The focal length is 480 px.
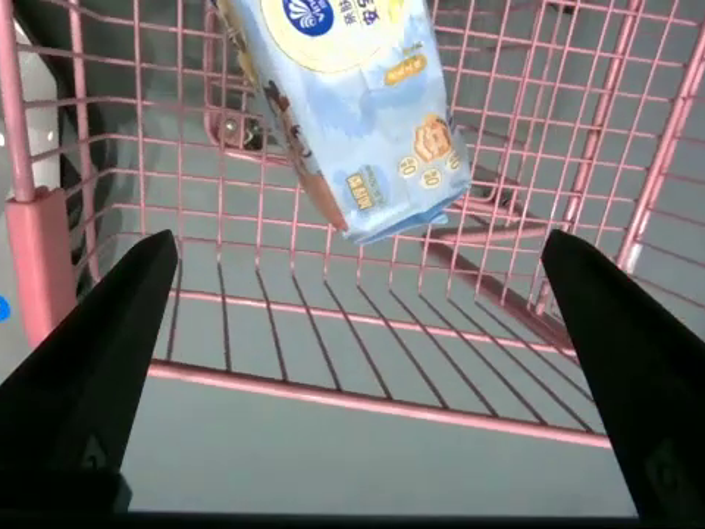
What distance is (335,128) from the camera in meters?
0.21

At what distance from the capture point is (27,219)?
0.19 m

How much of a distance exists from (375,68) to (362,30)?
0.054ft

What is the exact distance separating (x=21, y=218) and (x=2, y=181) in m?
0.58

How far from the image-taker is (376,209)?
0.23 metres

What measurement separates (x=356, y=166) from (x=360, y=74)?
4.0 cm

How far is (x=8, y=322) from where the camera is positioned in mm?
718

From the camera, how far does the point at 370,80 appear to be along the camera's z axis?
210 mm

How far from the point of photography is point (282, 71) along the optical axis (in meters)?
0.20

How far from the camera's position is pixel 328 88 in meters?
0.21

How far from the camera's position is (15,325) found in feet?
2.36

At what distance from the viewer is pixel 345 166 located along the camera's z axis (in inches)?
8.59

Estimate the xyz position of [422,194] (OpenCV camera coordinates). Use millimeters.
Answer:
(32, -33, 232)

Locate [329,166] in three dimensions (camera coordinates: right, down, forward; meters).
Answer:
(-0.011, -0.044, 0.217)

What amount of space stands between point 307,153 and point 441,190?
0.07 meters

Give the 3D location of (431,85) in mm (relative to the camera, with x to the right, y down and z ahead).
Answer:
(34, -80, 217)
